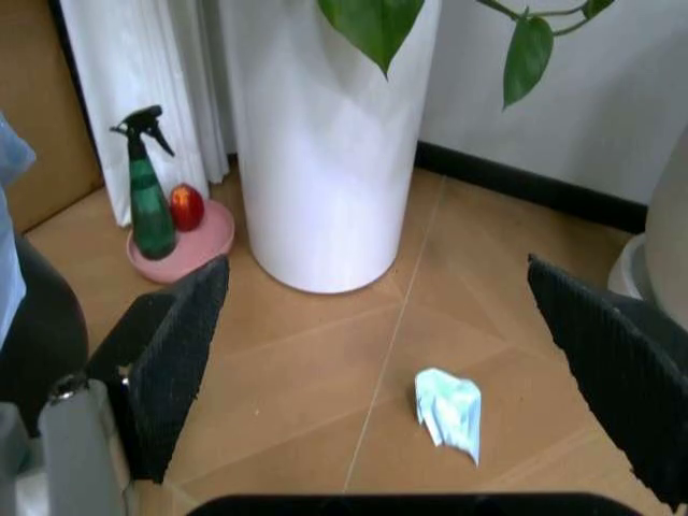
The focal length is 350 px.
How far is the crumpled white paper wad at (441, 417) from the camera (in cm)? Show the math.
Physical size ≈ 9.6 cm
Opposite edges: (417, 417), (481, 417)
Size in the image = 481 − 417 = 64 px
Distance from the camera = focal length × physical size ÷ size in the image = 350 × 9.6 ÷ 64 = 52.5 cm
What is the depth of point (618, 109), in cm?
78.2
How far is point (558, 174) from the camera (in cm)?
88.4
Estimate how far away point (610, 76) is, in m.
0.77
